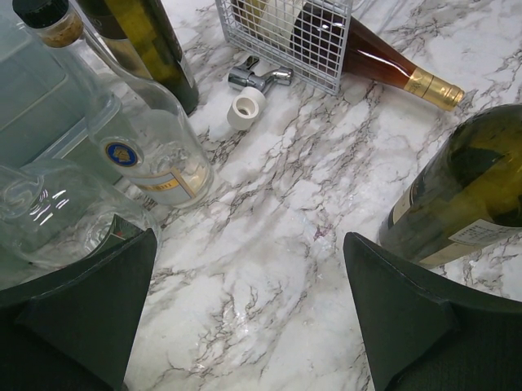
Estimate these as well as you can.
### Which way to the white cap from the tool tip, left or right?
Left

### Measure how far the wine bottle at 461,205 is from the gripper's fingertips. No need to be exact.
137 millimeters

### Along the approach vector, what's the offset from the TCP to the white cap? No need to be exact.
266 millimeters

